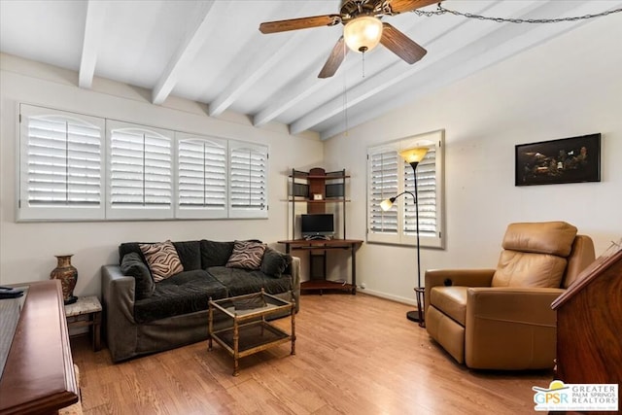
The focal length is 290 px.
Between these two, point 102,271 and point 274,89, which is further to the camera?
point 274,89

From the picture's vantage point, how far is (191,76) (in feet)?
10.2

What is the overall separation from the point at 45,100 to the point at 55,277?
5.50 ft

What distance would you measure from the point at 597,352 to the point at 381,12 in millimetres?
1753

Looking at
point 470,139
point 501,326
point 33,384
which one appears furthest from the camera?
point 470,139

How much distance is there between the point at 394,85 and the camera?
11.7 feet

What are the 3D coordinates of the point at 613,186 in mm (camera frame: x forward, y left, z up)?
(2379, -2507, 177)

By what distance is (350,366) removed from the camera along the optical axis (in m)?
2.25

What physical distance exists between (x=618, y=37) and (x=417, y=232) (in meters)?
2.40

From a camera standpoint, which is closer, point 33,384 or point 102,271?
point 33,384

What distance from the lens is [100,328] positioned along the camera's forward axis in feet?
8.68

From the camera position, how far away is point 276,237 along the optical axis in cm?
445

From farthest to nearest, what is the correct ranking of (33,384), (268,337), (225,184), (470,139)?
(225,184) → (470,139) → (268,337) → (33,384)

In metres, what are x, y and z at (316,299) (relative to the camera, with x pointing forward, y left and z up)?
(4.04, -0.08, -1.30)

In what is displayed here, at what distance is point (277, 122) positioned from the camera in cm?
453

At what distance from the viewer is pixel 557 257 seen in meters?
2.29

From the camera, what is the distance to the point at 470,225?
3.24 m

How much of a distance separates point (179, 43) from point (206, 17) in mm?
627

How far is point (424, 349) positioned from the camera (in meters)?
2.54

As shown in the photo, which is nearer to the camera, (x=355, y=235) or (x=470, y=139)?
(x=470, y=139)

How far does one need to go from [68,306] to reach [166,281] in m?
0.78

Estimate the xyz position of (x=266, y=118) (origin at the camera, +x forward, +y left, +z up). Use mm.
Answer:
(3980, 613, 1239)

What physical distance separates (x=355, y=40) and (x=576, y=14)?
230cm
